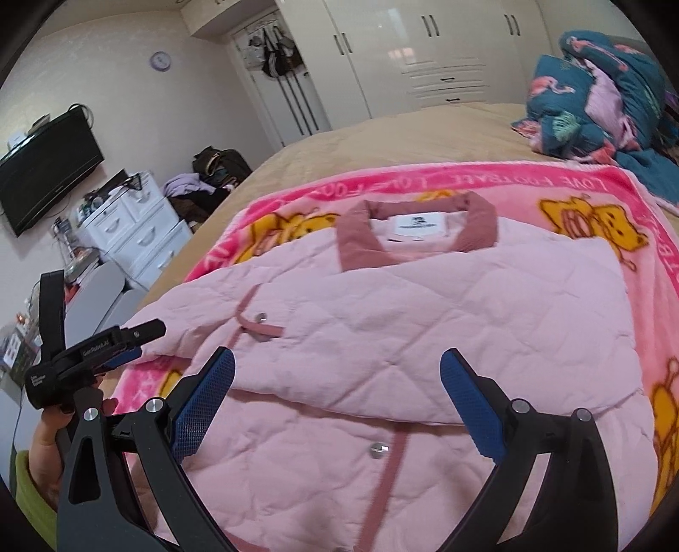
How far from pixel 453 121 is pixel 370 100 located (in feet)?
4.750

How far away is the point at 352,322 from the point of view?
0.241 meters

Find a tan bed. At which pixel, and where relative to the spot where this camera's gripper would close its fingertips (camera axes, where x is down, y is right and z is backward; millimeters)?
(382, 140), offset (-578, 174, -780)

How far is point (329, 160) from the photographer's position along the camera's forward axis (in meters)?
0.888

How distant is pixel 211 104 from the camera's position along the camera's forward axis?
6.575 feet

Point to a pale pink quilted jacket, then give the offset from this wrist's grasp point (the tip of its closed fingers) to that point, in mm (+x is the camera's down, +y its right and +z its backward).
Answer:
[446,297], offset (-19, 98, -95)

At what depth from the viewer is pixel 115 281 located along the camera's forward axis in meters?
0.958

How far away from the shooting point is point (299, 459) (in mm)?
185

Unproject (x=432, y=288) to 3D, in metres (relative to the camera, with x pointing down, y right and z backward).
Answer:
(0.009, 0.091, -0.239)

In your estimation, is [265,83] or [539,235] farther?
[265,83]

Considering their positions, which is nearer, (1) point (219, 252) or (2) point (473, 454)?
(2) point (473, 454)

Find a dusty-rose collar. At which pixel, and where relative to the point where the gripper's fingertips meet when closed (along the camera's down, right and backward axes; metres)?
(480, 221), offset (-0.114, 0.190, -0.178)

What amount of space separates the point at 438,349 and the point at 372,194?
1.344 feet

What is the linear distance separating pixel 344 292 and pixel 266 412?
0.495 feet

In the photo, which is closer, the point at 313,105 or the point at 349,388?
the point at 349,388

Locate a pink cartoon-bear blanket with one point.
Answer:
[594, 221]

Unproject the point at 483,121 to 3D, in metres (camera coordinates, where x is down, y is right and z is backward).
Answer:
(-0.669, 0.619, -0.826)

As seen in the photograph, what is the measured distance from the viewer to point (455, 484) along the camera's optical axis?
132 mm

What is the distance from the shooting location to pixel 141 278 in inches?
44.94

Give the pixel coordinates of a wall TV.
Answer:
(47, 166)

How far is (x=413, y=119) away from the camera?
1073 mm

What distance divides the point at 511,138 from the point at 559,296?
765 mm
